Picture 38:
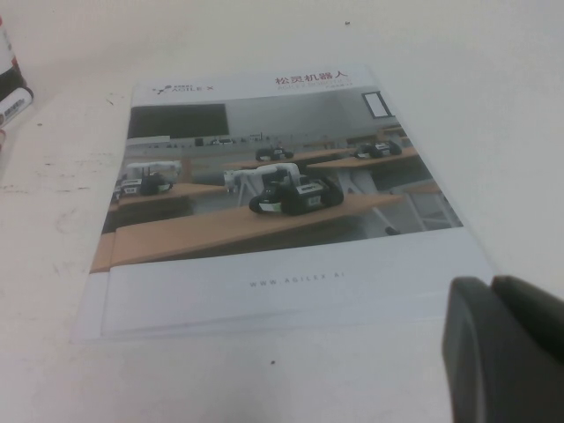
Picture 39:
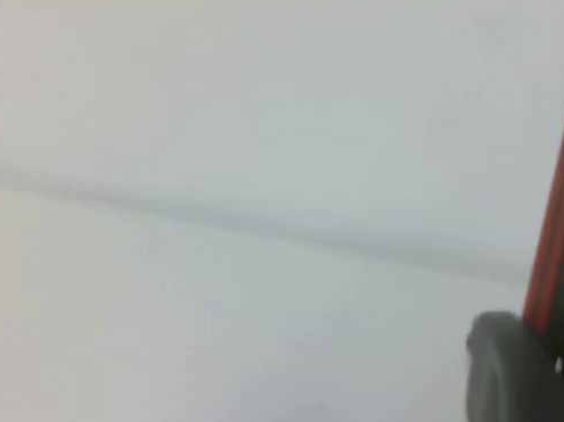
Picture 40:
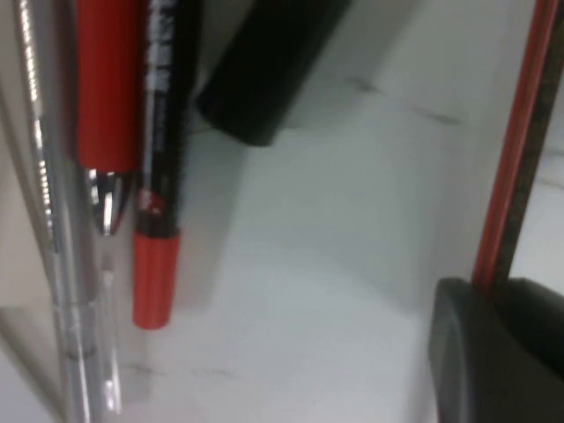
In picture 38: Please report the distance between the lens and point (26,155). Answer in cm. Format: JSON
{"answer_cm": 40.3}
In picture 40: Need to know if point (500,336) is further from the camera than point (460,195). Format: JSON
{"answer": false}
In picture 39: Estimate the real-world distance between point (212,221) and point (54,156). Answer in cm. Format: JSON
{"answer_cm": 16.7}
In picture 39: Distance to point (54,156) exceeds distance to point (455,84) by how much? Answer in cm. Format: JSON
{"answer_cm": 17.5}
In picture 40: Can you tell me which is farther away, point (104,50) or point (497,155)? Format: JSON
{"answer": "point (497,155)"}
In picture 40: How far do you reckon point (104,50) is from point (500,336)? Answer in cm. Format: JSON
{"answer_cm": 8.3}
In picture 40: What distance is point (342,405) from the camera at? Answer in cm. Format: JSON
{"answer_cm": 15.4}
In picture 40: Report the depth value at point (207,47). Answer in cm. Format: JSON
{"answer_cm": 11.0}
